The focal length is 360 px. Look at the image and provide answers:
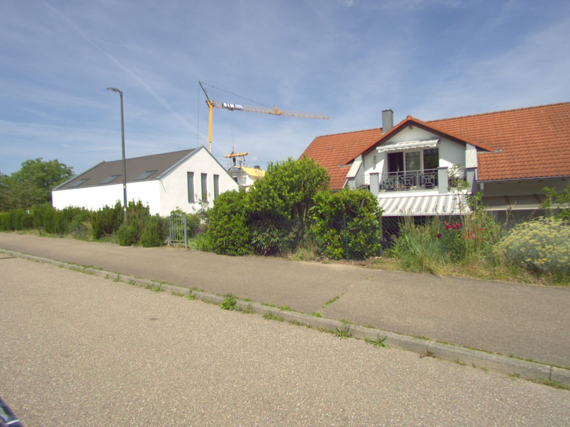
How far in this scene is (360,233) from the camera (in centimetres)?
857

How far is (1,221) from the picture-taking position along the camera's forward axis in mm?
27340

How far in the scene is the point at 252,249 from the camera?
1038 centimetres

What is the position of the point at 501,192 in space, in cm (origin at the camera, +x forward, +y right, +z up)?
(1534, 893, 84)

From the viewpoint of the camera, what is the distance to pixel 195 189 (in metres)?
27.7

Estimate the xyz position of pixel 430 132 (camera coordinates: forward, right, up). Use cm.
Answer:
(1702, 670, 367)

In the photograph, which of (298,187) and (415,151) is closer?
(298,187)

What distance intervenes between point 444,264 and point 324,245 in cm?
274

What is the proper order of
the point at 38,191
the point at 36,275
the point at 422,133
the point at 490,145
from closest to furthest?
the point at 36,275
the point at 490,145
the point at 422,133
the point at 38,191

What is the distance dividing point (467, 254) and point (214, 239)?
664 cm

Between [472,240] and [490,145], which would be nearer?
[472,240]

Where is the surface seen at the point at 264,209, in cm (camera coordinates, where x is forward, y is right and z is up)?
(978, -57, 11)

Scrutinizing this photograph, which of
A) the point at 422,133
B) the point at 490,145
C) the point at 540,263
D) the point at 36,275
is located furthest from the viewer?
the point at 422,133

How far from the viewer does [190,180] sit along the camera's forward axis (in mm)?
27425

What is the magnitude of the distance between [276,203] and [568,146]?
41.3ft

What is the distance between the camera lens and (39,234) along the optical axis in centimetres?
2217

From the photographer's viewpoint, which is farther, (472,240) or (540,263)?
(472,240)

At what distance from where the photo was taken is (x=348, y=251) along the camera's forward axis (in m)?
8.84

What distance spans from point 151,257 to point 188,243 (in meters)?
1.44

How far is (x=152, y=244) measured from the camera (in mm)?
13024

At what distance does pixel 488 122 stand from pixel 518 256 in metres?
14.4

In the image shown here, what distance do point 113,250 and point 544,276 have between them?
41.7 ft

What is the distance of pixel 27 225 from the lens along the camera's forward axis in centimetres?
2395
